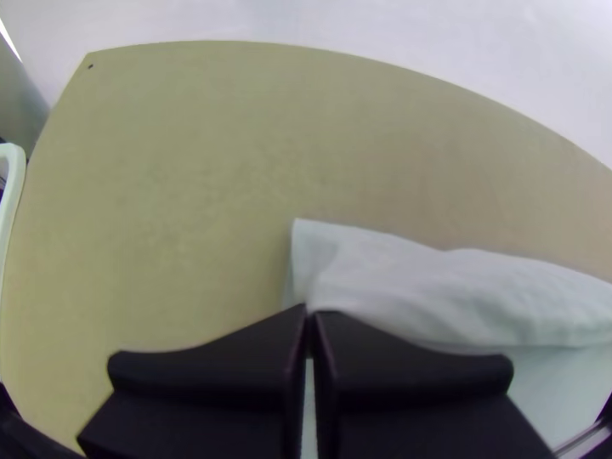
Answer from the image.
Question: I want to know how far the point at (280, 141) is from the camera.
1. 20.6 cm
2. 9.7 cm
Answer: 1

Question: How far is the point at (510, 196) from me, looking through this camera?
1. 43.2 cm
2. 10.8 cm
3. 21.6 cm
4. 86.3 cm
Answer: 3

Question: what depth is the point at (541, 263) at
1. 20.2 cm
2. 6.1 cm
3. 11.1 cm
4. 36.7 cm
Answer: 1

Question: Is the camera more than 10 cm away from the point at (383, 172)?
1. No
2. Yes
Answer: 2

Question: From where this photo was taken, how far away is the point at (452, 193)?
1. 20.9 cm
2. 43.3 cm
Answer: 1

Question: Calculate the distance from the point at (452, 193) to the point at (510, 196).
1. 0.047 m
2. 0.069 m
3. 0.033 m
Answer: 2

